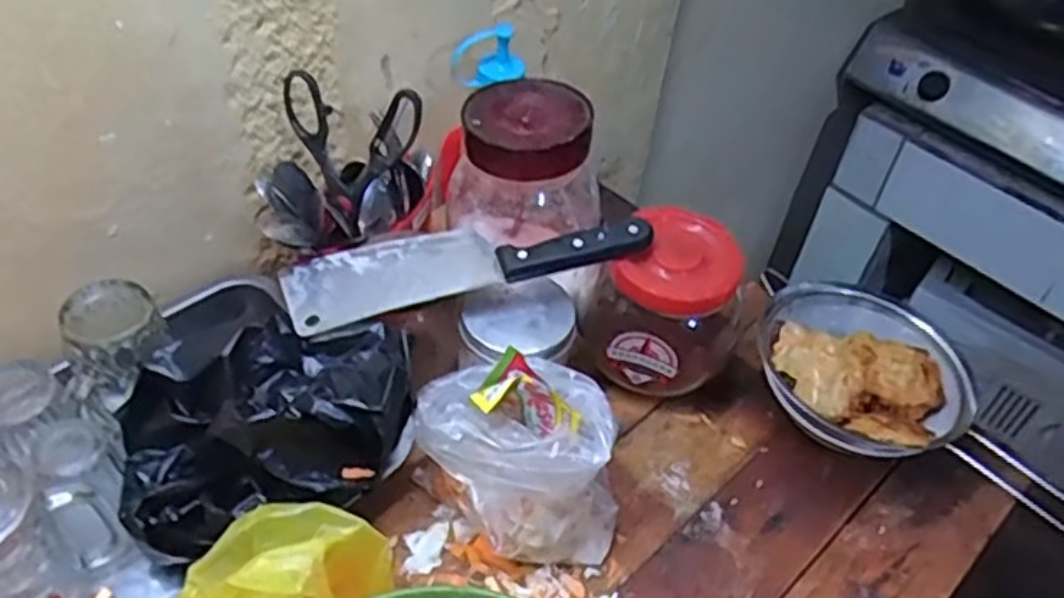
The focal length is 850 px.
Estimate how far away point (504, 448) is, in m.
0.551
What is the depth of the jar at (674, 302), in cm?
69.9
